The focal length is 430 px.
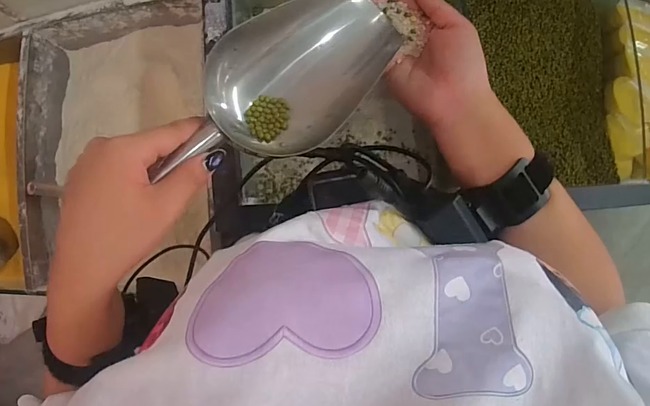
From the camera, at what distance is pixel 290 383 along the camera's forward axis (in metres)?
0.16

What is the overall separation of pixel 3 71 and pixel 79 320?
658 mm

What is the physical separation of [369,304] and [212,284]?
0.233 feet

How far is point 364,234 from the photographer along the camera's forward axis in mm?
242

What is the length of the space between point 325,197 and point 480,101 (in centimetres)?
13.8

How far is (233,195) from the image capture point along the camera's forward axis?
470 millimetres

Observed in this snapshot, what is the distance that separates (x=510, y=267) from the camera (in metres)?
0.18

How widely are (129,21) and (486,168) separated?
0.54m

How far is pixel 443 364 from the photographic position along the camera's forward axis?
0.520 feet

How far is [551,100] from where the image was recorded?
0.58 metres

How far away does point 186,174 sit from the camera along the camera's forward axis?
24.4 centimetres

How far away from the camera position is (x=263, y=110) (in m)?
0.30

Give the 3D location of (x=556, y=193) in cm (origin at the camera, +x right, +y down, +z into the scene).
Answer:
(17.0, -0.7, 28.2)

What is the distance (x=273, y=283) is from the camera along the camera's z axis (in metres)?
0.18

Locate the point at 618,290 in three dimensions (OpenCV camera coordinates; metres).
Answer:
(0.228, 0.065, 0.270)

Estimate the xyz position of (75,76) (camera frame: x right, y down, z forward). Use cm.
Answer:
(-41.0, -21.4, 60.6)
